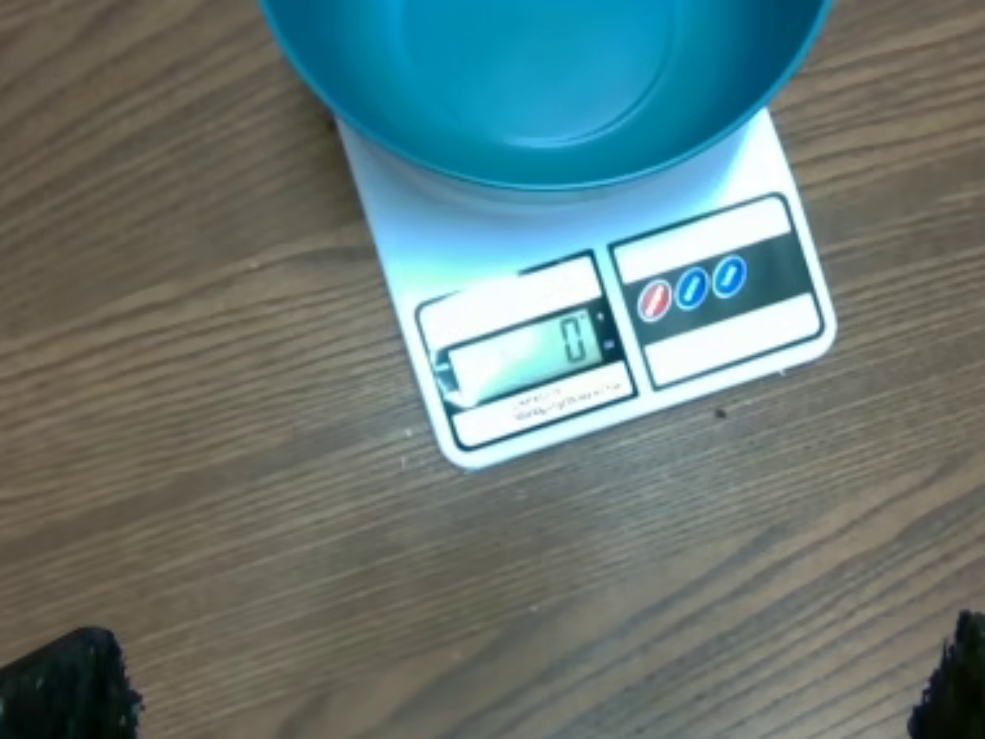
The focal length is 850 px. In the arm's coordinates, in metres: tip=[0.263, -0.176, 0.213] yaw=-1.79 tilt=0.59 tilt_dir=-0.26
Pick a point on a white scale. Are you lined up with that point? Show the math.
White scale: at (602, 302)
Where the gripper would land: (522, 550)
Offset right in the image ≈ 0.027 m
Offset up in the image ≈ 0.089 m
Image right, in the arm's axes = (cos(yaw), sin(yaw)) = (cos(-1.79), sin(-1.79)) = (-0.217, -0.976)
Image up, in the arm's axes = (-sin(yaw), cos(yaw)) = (0.976, -0.217)
Move = offset right · image right + offset up · image up = 0.027 · (-0.217, -0.976) + 0.089 · (0.976, -0.217) = (0.081, -0.046) m
New position = tip + move = (0.263, -0.176) + (0.081, -0.046) = (0.344, -0.222) m
Distance to move = √(0.081² + (-0.046)²) = 0.093 m
Lined up (within 0.02 m)? 0.093 ≥ 0.02, so no
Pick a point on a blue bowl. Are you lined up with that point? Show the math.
Blue bowl: at (545, 45)
Where the gripper would land: (522, 550)
Offset right in the image ≈ 0.005 m
Offset up in the image ≈ 0.176 m
Image right, in the arm's axes = (cos(yaw), sin(yaw)) = (cos(-1.79), sin(-1.79)) = (-0.217, -0.976)
Image up, in the arm's axes = (-sin(yaw), cos(yaw)) = (0.976, -0.217)
Move = offset right · image right + offset up · image up = 0.005 · (-0.217, -0.976) + 0.176 · (0.976, -0.217) = (0.171, -0.043) m
New position = tip + move = (0.263, -0.176) + (0.171, -0.043) = (0.434, -0.219) m
Distance to move = √(0.171² + (-0.043)²) = 0.176 m
Lined up (within 0.02 m)? 0.176 ≥ 0.02, so no
